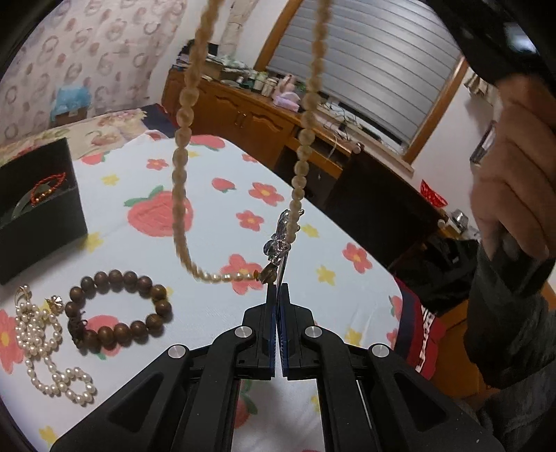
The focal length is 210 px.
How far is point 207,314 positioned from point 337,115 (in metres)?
1.61

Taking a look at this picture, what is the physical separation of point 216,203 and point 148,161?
0.432 feet

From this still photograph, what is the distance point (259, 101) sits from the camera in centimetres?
118.2

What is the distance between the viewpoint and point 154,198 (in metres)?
0.22

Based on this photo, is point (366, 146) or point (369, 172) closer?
point (369, 172)

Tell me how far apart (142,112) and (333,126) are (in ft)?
4.23

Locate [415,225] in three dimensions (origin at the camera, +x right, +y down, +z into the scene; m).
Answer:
(0.501, -0.041, 0.666)

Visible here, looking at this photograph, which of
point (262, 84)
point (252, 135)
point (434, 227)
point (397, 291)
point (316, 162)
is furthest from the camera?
point (262, 84)

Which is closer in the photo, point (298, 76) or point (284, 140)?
point (284, 140)

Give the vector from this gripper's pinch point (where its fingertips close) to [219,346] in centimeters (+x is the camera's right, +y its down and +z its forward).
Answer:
(-2.1, 0.6, -6.0)

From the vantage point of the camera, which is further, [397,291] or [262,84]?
[262,84]

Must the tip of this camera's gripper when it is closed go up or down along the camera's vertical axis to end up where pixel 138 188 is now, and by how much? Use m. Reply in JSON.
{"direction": "up", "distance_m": 0.094}

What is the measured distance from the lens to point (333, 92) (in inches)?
52.51

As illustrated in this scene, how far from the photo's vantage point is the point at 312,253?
273mm

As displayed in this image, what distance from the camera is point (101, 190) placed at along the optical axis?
18.8 cm

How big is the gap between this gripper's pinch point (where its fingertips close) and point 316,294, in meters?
0.11

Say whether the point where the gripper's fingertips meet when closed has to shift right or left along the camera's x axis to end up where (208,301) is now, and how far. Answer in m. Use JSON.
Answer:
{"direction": "left", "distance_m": 0.059}

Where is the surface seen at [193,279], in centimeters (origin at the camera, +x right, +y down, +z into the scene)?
(-7.6, 3.8, 17.9)

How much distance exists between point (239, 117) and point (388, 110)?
3.503 feet

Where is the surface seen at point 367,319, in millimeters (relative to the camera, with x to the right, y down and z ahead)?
(109, 101, 232)

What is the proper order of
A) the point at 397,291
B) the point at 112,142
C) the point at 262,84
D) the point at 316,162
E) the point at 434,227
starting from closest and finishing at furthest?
the point at 397,291 → the point at 434,227 → the point at 112,142 → the point at 316,162 → the point at 262,84

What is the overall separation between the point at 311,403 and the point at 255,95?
5.477 feet

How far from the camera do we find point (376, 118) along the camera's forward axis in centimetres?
126.8

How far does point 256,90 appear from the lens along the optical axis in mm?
1419

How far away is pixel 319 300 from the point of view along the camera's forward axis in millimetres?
223

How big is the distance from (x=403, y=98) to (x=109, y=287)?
1.74m

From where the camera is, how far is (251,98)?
1199 mm
